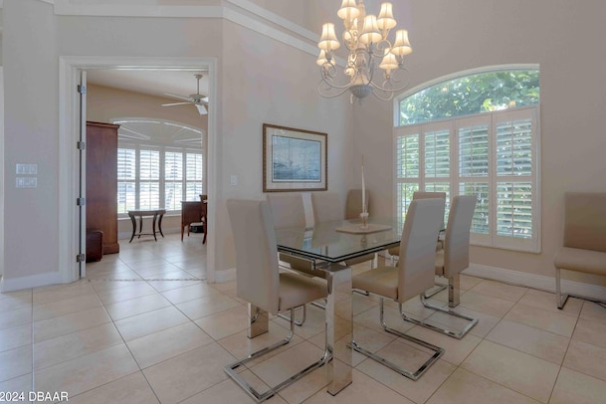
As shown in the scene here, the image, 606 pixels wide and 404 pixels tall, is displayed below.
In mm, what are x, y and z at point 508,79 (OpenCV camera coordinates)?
(2372, -1414, 3450)

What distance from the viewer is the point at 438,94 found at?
4.03 m

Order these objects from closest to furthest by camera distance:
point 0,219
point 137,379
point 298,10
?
point 137,379
point 0,219
point 298,10

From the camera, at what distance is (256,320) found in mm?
2219

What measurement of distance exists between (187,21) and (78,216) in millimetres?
2523

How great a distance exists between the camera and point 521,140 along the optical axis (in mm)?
3260

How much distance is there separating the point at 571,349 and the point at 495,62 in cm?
301

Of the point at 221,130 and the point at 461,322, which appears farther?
the point at 221,130

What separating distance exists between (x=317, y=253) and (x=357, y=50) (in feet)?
5.95

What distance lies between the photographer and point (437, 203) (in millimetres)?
1896

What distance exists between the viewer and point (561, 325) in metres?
2.34

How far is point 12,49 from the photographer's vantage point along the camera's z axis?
10.1 feet

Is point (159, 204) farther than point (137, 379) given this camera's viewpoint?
Yes

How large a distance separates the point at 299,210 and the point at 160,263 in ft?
8.02

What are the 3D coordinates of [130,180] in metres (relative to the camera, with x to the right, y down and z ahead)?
(-3.61, -0.45, 6.38)

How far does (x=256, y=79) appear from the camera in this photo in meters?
3.72

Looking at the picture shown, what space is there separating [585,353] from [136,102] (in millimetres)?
7365

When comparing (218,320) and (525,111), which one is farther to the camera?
(525,111)

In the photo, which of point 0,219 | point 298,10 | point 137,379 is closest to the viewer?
point 137,379

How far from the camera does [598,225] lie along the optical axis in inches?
108

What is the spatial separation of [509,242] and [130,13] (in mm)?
4915

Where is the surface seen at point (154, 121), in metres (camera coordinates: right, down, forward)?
(-3.18, -1.72, 6.52)

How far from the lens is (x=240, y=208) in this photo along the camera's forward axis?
5.61 ft
